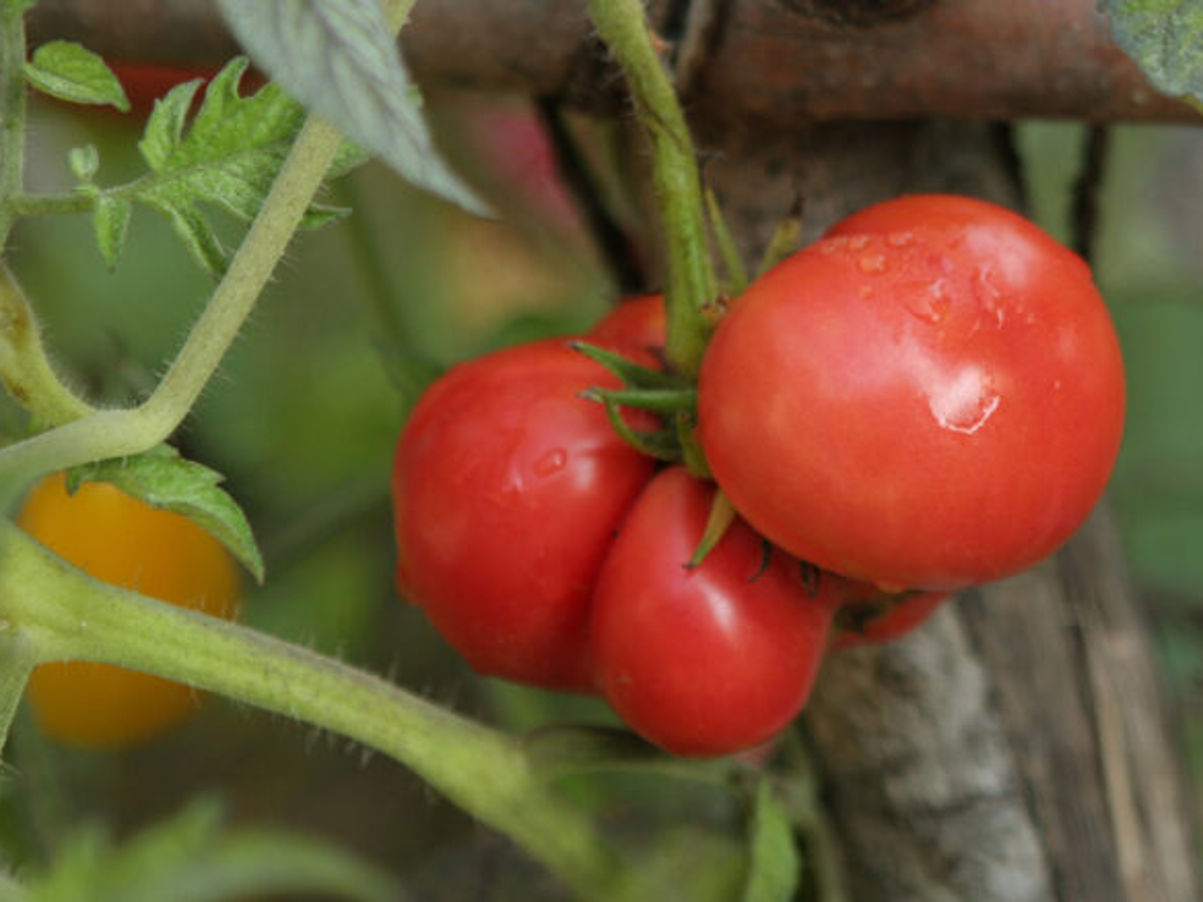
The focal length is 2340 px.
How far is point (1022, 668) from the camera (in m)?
0.447
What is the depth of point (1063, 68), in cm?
39.4
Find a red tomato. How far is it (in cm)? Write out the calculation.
Pixel: (917, 398)
Opposite edges: (703, 439), (1119, 353)
Apparent size = sqrt((1119 - 703)**2 + (439 - 353)**2) = 425 px
Physical size ~ 6.1 cm
Distance from the camera = focal length * physical size / apparent size = 2340 * 6.1 / 425 = 33.6 cm
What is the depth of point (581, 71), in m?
0.414
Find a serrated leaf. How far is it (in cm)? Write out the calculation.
Pixel: (219, 157)
Opposite edges: (165, 215), (283, 93)
Apparent size = sqrt((283 - 165)**2 + (215 - 93)**2) = 170 px
Physical size ~ 2.4 cm
Distance from the camera = focal length * physical size / apparent size = 2340 * 2.4 / 170 = 33.0 cm
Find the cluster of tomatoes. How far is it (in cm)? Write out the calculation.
Pixel: (802, 437)
Opposite edges: (419, 604), (1111, 332)
Apparent size = sqrt((1111 - 419)**2 + (604 - 332)**2) = 744 px
Physical size ~ 11.2 cm
Distance from the camera = focal length * physical size / apparent size = 2340 * 11.2 / 744 = 35.2 cm
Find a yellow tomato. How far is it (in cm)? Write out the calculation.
Pixel: (141, 569)
Opposite edges: (112, 748), (128, 495)
Apparent size = sqrt((128 - 112)**2 + (748 - 495)**2) = 254 px
Physical size ~ 5.2 cm
Distance from the camera = focal length * physical size / apparent size = 2340 * 5.2 / 254 = 47.9 cm
